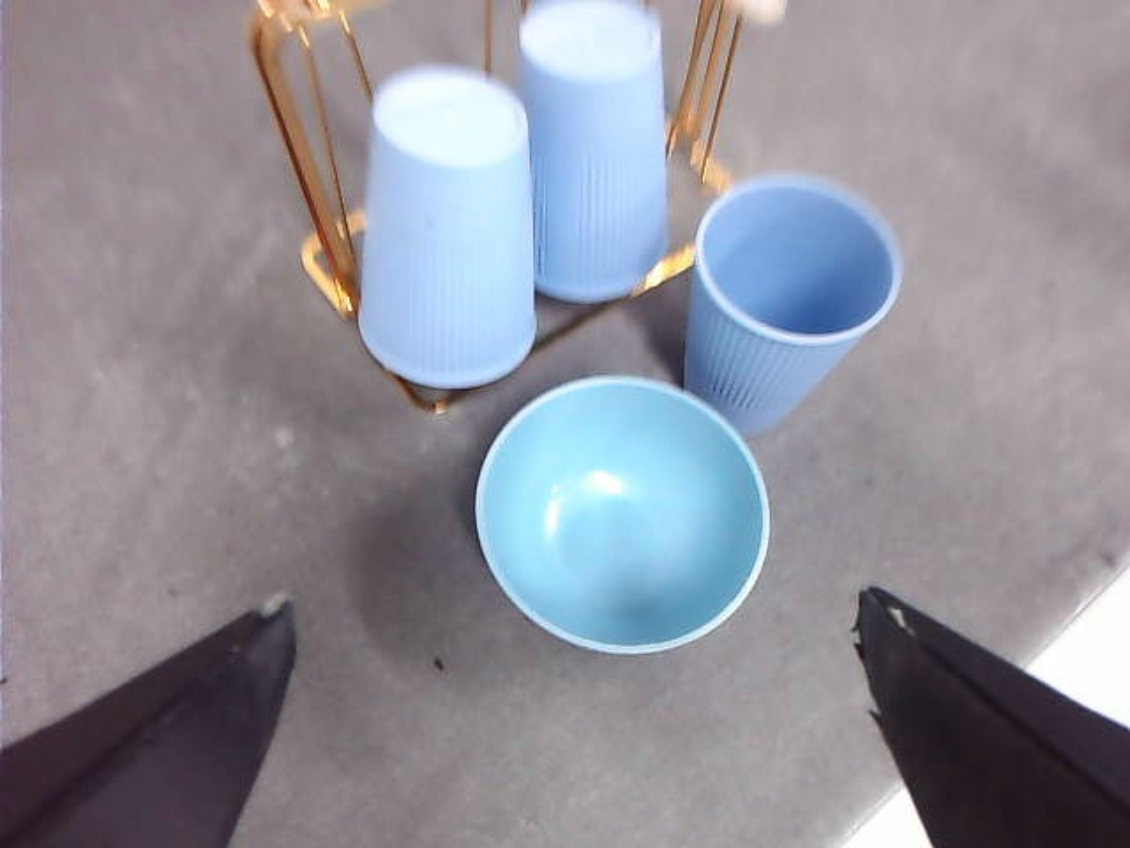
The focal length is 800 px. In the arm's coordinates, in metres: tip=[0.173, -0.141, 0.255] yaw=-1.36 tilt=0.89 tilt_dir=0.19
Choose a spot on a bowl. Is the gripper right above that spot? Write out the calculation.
Bowl: pixel (622, 504)
Where the gripper would land: (569, 796)
Offset right in the picture ≈ 0.026 m
Offset up in the picture ≈ 0.124 m
Picture right, in the arm's axes = (cos(yaw), sin(yaw)) = (cos(-1.36), sin(-1.36)) = (0.209, -0.978)
Picture up, in the arm's axes = (-sin(yaw), cos(yaw)) = (0.978, 0.209)
Move = offset right × picture right + offset up × picture up = 0.026 × (0.209, -0.978) + 0.124 × (0.978, 0.209) = (0.127, 0.000) m
Target = tip + move = (0.173, -0.141) + (0.127, 0.000) = (0.300, -0.141) m
Length of the move = √(0.127² + 0.000²) = 0.127 m
Lined up (within 0.02 m)? 0.127 ≥ 0.02, so no
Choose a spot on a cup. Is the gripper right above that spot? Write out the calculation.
Cup: pixel (798, 265)
Where the gripper would land: (569, 796)
Offset right in the picture ≈ 0.108 m
Offset up in the picture ≈ 0.218 m
Picture right, in the arm's axes = (cos(yaw), sin(yaw)) = (cos(-1.36), sin(-1.36)) = (0.209, -0.978)
Picture up, in the arm's axes = (-sin(yaw), cos(yaw)) = (0.978, 0.209)
Move = offset right × picture right + offset up × picture up = 0.108 × (0.209, -0.978) + 0.218 × (0.978, 0.209) = (0.236, -0.060) m
Target = tip + move = (0.173, -0.141) + (0.236, -0.060) = (0.409, -0.201) m
Length of the move = √(0.236² + (-0.060)²) = 0.244 m
Lined up (within 0.02 m)? 0.244 ≥ 0.02, so no
